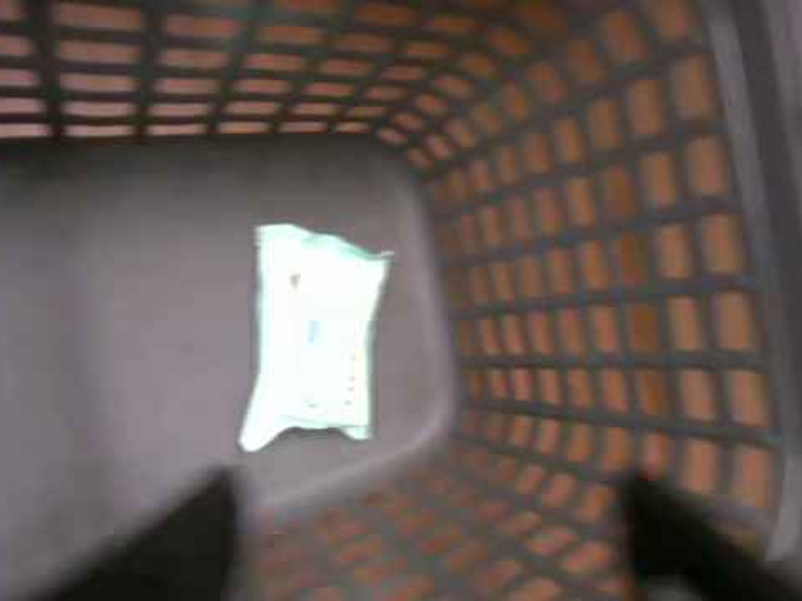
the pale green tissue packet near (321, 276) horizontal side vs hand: left
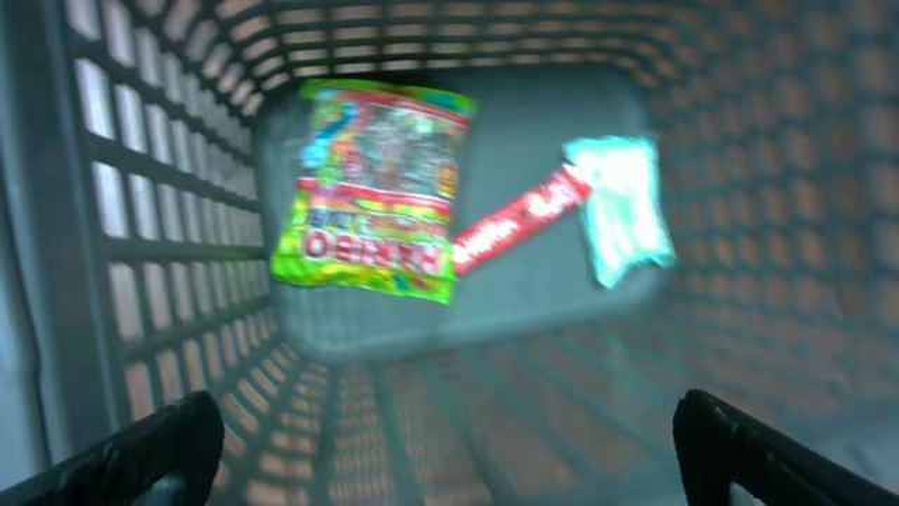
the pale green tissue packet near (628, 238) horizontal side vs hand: right
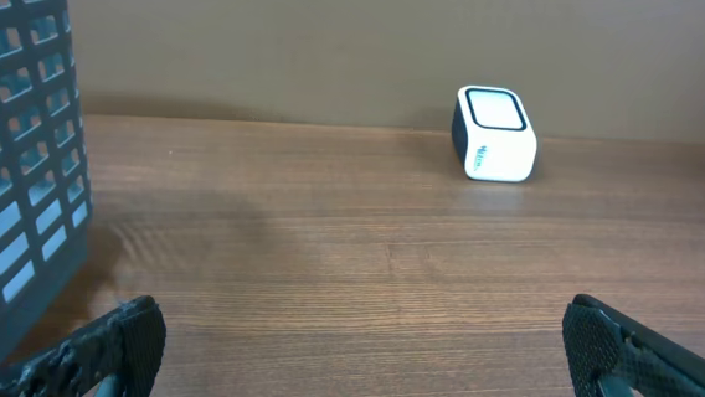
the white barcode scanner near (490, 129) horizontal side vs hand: right
